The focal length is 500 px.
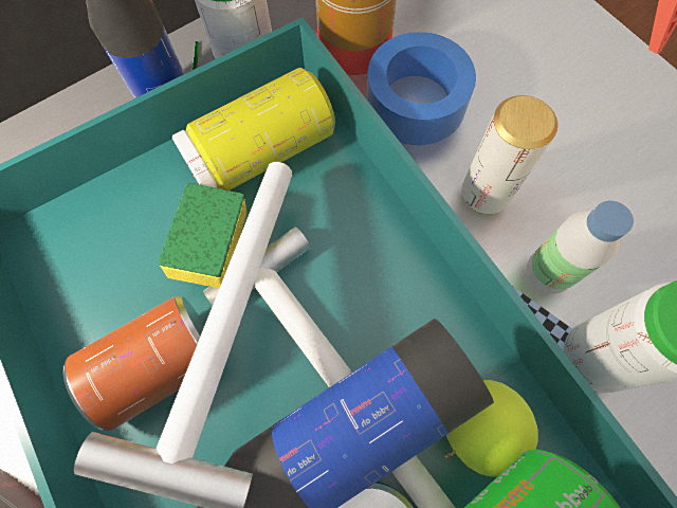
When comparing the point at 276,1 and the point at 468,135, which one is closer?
the point at 468,135

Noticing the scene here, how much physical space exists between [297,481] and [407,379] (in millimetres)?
103

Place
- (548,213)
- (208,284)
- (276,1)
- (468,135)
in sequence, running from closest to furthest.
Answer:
(208,284)
(548,213)
(468,135)
(276,1)

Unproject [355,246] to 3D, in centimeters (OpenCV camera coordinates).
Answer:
(1.8, -0.8, 51.9)

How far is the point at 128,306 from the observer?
50.0 centimetres

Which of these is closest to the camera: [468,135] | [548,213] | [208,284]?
[208,284]

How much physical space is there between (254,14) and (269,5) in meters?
0.124

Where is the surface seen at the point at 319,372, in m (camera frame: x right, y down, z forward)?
(-0.017, 0.107, 0.456)

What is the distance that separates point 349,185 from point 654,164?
335 millimetres

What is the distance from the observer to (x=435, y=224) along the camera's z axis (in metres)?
0.488

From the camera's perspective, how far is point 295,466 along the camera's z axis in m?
0.349

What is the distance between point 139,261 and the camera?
0.516 m

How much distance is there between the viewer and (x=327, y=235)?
0.524 metres

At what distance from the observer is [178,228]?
45.9cm

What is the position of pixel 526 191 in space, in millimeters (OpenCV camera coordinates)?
(202, -68, 541)

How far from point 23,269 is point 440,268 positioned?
0.427 metres

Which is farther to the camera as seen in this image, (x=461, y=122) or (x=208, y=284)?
(x=461, y=122)

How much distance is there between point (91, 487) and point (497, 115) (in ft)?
1.543

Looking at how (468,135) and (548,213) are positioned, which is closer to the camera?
(548,213)

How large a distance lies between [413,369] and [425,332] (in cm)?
3.2

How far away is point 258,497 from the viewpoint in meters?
0.347

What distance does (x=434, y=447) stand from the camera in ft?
1.477

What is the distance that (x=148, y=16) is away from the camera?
0.450 meters
